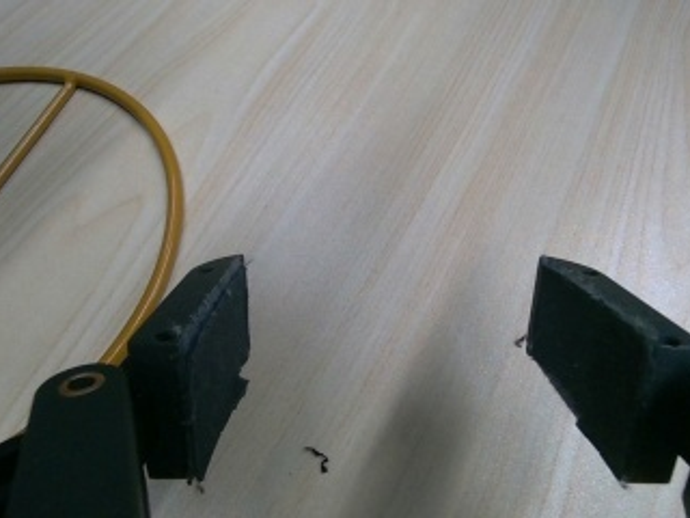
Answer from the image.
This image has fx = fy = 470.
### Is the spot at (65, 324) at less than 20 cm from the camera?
yep

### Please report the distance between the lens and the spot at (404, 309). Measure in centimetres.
14.3 cm

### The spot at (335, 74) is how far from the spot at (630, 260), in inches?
4.9 in

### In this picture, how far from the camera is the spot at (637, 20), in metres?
0.189 m

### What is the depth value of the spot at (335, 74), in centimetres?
18.5 cm

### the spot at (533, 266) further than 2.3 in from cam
yep

